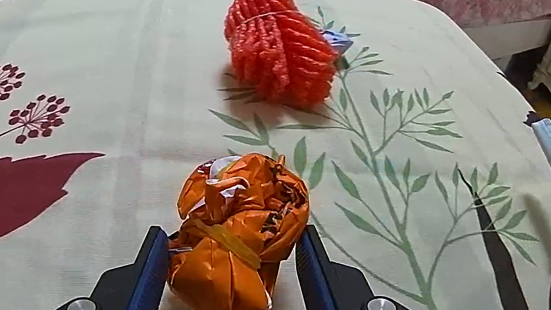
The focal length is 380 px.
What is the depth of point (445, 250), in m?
0.160
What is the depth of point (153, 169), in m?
0.186
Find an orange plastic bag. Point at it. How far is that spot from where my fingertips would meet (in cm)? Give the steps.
Where the fingertips would meet: pixel (233, 242), depth ≈ 13.1 cm
Orange plastic bag: pixel (244, 208), depth ≈ 10.9 cm
Forward = object depth − fingertip depth = 10.9 − 13.1 = -2.2 cm
Right of the fingertips ≈ 0.3 cm
Down from the fingertips ≈ -1.6 cm
Distance = √(forward² + right² + down²) = √((-2.2)² + 0.3² + (-1.6)²) = 2.7 cm
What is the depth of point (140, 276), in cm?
9.0
